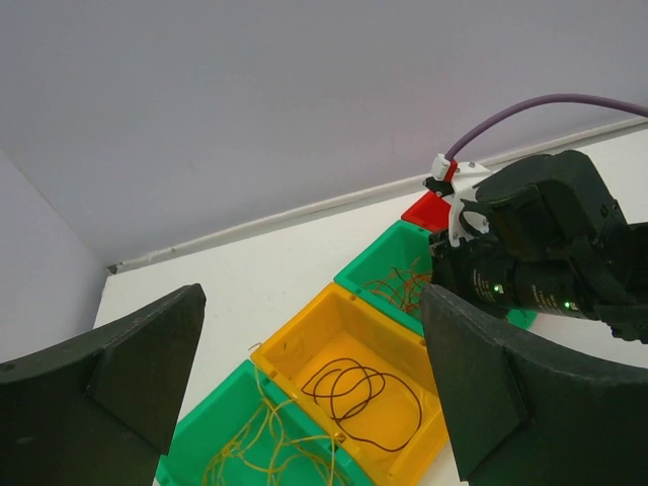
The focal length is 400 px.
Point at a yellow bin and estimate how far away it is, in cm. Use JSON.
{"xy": [314, 354], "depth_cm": 45.0}
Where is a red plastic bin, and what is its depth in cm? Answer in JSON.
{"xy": [428, 213], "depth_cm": 50.5}
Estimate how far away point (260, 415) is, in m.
0.393
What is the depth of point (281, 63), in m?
0.502
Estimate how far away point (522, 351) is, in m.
0.081
